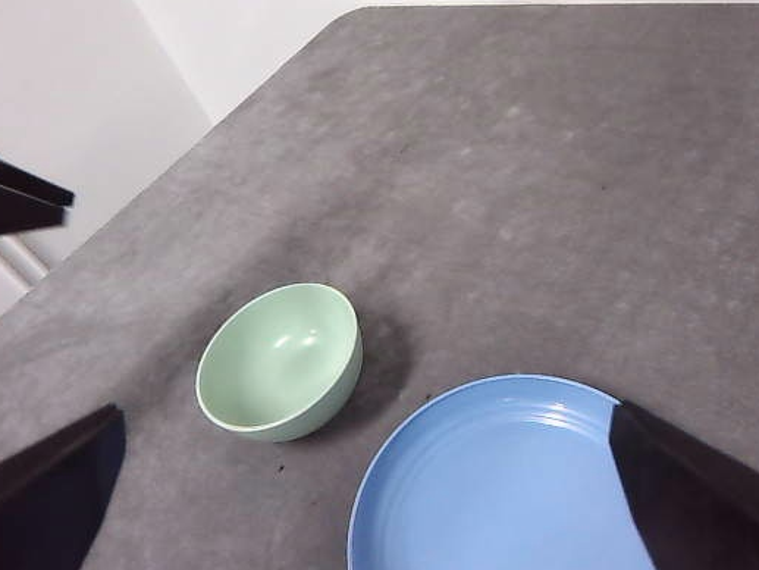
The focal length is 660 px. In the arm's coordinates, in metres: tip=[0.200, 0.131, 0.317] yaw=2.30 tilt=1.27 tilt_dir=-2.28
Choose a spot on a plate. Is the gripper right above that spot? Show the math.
Plate: pixel (510, 504)
Where the gripper would land: below the image
Error right in the image ≈ -0.024 m
Error up in the image ≈ 0.142 m
Image right, in the arm's axes = (cos(yaw), sin(yaw)) = (cos(2.30), sin(2.30)) = (-0.666, 0.746)
Image up, in the arm's axes = (-sin(yaw), cos(yaw)) = (-0.746, -0.666)
Move = error right * image right + error up * image up = -0.024 * (-0.666, 0.746) + 0.142 * (-0.746, -0.666) = (-0.090, -0.112) m
Goal = tip + move = (0.200, 0.131) + (-0.090, -0.112) = (0.110, 0.019) m
Distance to move = sqrt((-0.090)^2 + (-0.112)^2) = 0.144 m
Lined up (within 0.02 m)? 0.144 >= 0.02, so no
